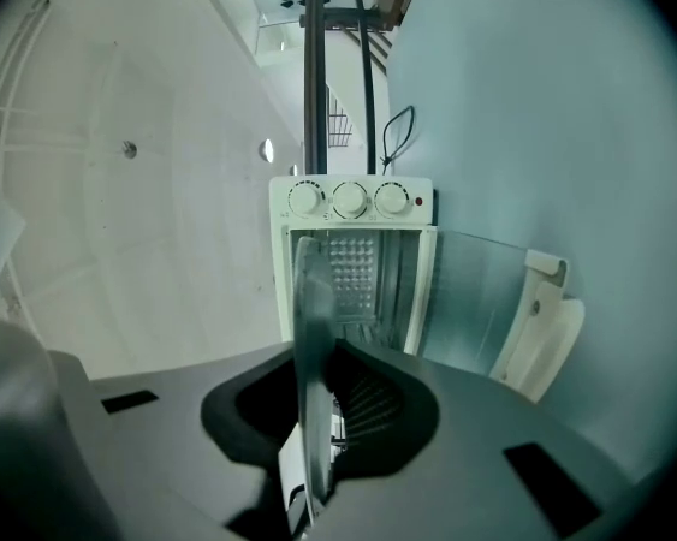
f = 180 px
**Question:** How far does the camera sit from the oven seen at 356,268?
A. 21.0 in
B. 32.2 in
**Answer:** A.

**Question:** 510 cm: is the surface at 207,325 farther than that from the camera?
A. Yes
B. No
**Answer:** B.

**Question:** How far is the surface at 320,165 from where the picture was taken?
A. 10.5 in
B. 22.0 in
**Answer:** B.

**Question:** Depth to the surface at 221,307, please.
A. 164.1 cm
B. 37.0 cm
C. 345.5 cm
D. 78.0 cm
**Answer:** C.

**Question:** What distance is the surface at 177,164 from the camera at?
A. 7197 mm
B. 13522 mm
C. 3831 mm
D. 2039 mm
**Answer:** D.

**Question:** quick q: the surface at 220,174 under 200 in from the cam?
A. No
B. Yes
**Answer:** B.

